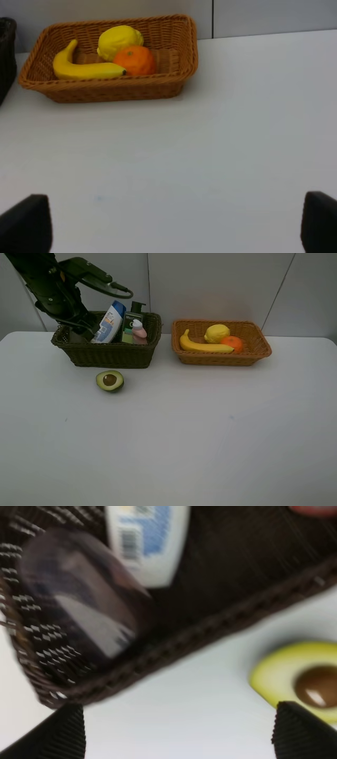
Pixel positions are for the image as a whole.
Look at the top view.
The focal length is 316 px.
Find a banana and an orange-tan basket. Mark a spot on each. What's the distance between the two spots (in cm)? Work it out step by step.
Banana: pixel (85, 70), depth ~ 54.0 cm
Orange-tan basket: pixel (116, 89), depth ~ 52.9 cm
Offset in the image plane ~ 6.5 cm
Depth offset = 54.0 - 52.9 = 1.1 cm
Total distance = sqrt(offset in the image plane**2 + depth offset**2) = sqrt(6.5**2 + 1.1**2) = 6.6 cm
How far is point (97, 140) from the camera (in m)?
0.513
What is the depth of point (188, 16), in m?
0.604
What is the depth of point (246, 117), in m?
0.513
